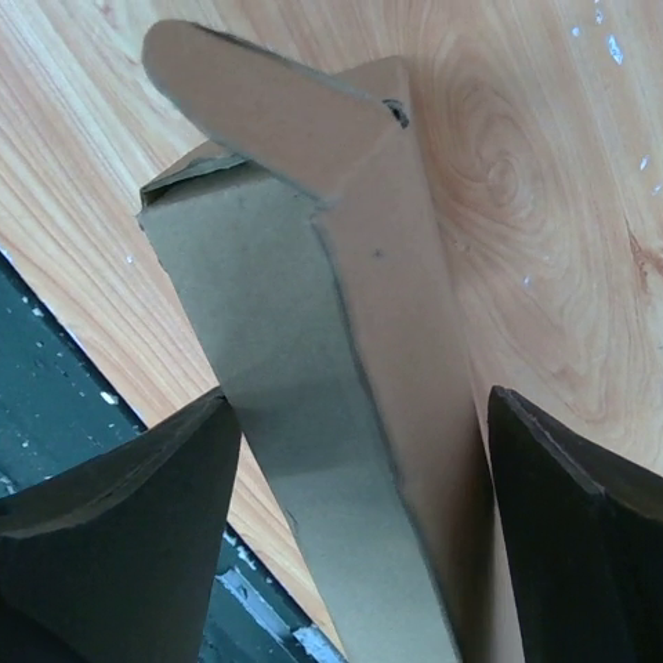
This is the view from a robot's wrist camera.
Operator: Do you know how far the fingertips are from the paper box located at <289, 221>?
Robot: 6.2 centimeters
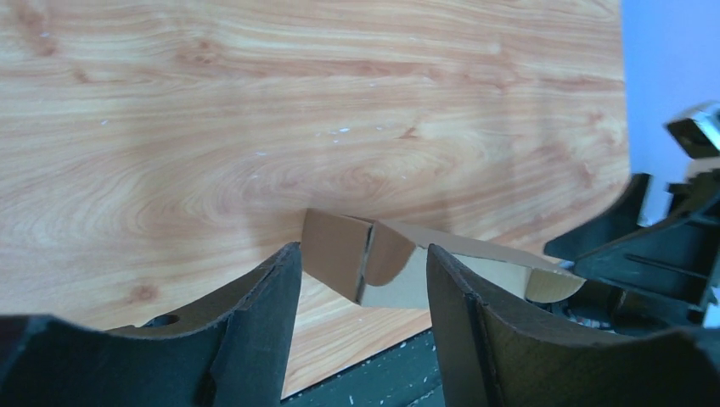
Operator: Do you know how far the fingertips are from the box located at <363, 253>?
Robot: 7.8 centimeters
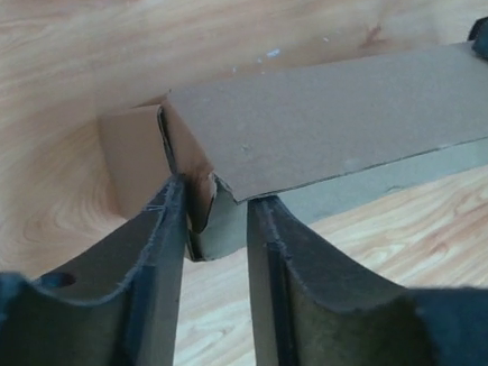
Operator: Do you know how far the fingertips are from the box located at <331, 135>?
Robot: 3.9 centimeters
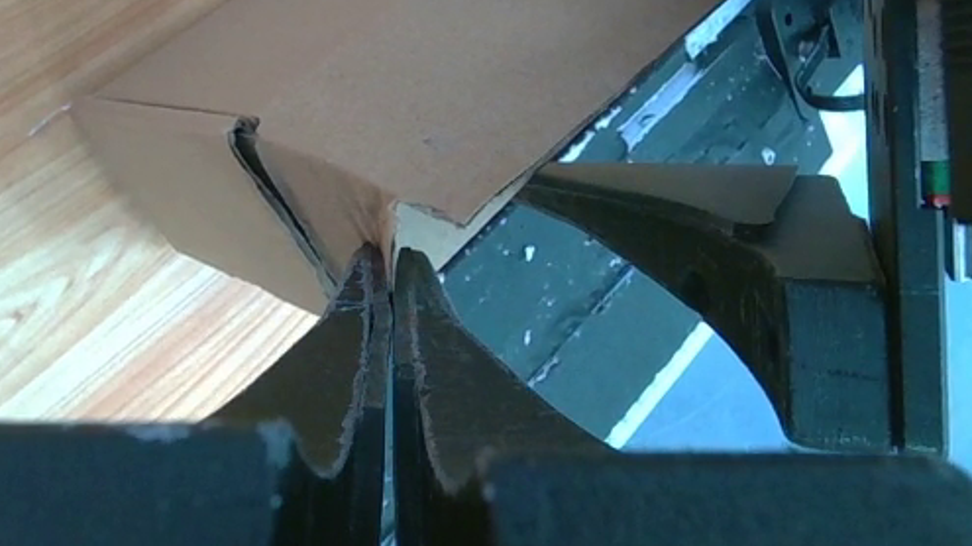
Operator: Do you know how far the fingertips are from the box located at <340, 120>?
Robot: 2.7 centimeters
